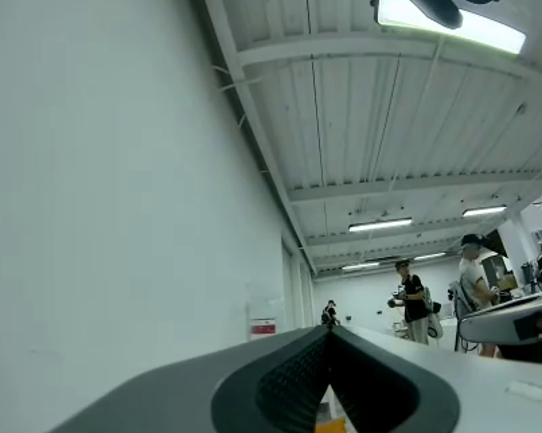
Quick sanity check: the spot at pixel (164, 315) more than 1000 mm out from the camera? Nope.
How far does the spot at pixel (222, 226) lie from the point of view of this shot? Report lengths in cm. Seen from the camera, the spot at pixel (222, 226) lies at a depth of 131.8 cm.
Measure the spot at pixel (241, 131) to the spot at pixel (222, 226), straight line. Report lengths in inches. The Euclidean distance from the spot at pixel (241, 131) to the spot at pixel (222, 226) measures 39.3 in.
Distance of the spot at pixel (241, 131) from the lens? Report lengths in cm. The depth of the spot at pixel (241, 131) is 185.8 cm.
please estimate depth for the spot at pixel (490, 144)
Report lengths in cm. Seen from the camera, the spot at pixel (490, 144) lies at a depth of 169.1 cm.
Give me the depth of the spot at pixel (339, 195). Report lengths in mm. Along the camera's viewing axis, the spot at pixel (339, 195) is 2668 mm out.
